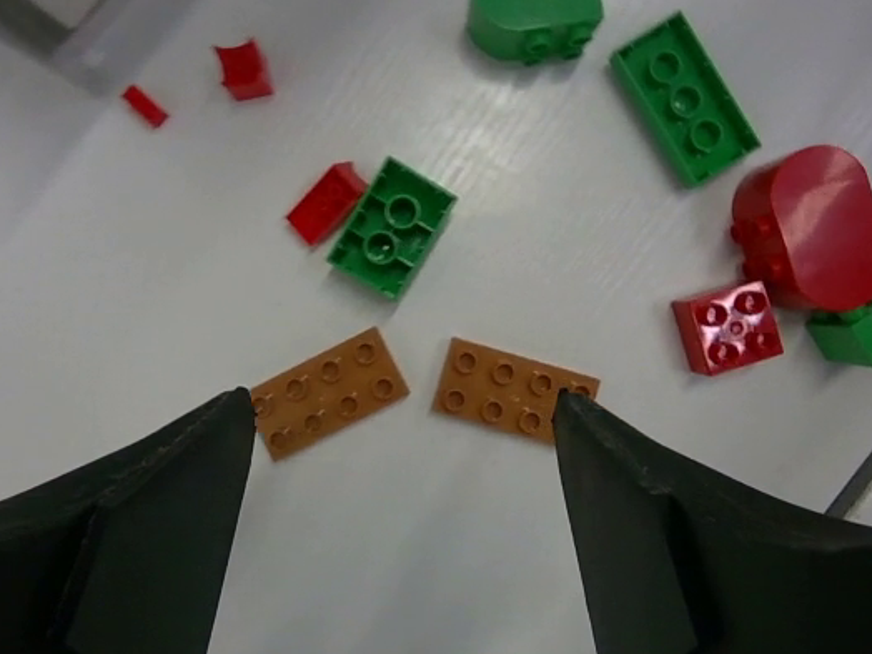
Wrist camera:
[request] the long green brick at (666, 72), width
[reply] 1.4 in, roughly.
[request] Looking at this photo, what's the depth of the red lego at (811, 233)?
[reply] That's 9.5 in.
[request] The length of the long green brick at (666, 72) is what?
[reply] Looks like 2.5 in.
